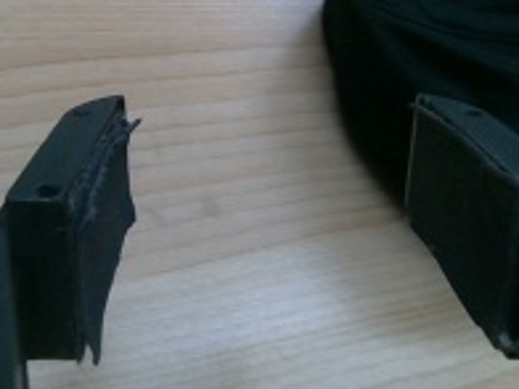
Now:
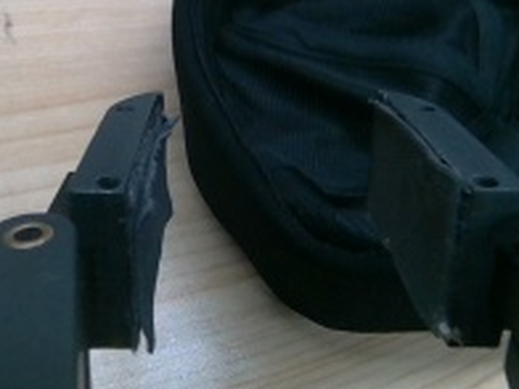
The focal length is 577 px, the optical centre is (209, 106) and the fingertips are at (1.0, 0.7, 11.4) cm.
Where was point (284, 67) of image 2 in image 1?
[414, 35]
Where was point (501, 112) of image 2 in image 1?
out of view
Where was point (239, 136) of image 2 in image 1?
[387, 92]
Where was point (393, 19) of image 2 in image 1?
out of view
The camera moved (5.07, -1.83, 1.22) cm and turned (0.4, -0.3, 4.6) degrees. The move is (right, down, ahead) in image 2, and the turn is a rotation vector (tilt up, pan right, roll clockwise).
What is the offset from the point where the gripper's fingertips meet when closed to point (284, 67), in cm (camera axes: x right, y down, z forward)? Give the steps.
Same point in image 1: (414, 35)
Lens distortion: small
Without the rotation = (414, 35) rotated by (-0.4, 0.3, -4.6) degrees = (411, 23)
Shift in x = 411 - 284 = 127 px
Pixels from centre = 411 - 209 = 202 px
Depth = (focal length · move right - pixels from centre · move ahead) / shift = (577 · 5.07 - 202 · 1.22) / 127 = (2925.39 - 246.44) / 127 = 2678.95 / 127 = 21.1 cm
Right of the camera = (x - centre x) · depth / focal length = (284 - 209) · 21.1 / 577 = 2.7 cm
Down from the camera = (y - centre y) · depth / focal length = (67 - 106) · 21.1 / 577 = -1.4 cm
Offset = (right, down, depth) - fingertips = (2.7, -1.4, 21.1) - (1.0, 0.7, 11.4) = (1.7, -2.1, 9.7) cm
Would closing now pinch that exact spot? no
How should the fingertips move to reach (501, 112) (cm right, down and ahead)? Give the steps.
Same point in image 1: out of view, so can't triangulate
Depth ≈ 20.0 cm
Right of the camera = (x - centre x) · depth / focal length = (501 - 209) · 20.0 / 577 = 10.1 cm
Down from the camera = (y - centre y) · depth / focal length = (112 - 106) · 20.0 / 577 = 0.2 cm
Offset = (right, down, depth) - fingertips = (10.1, 0.2, 20.0) - (1.0, 0.7, 11.4) = (9.1, -0.5, 8.6) cm
Would closing now pinch that exact spot? no
